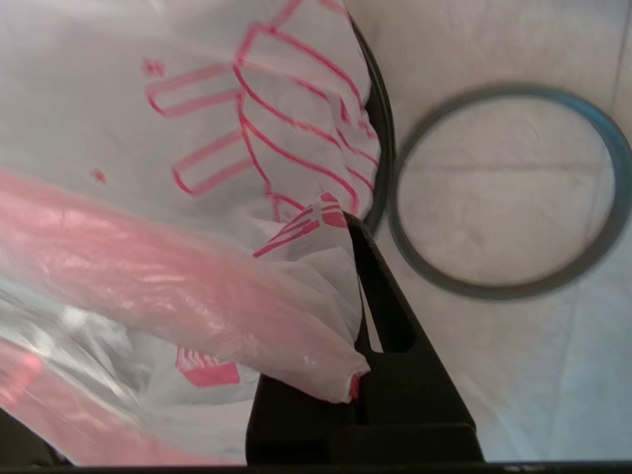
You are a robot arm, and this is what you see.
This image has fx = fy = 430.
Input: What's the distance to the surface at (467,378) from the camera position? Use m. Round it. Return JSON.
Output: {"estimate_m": 0.60}
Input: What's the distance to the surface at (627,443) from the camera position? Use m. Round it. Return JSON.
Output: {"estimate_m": 0.59}
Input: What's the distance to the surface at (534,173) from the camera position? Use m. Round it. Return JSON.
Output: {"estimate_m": 0.47}
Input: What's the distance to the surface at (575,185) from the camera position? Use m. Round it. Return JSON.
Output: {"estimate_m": 0.47}
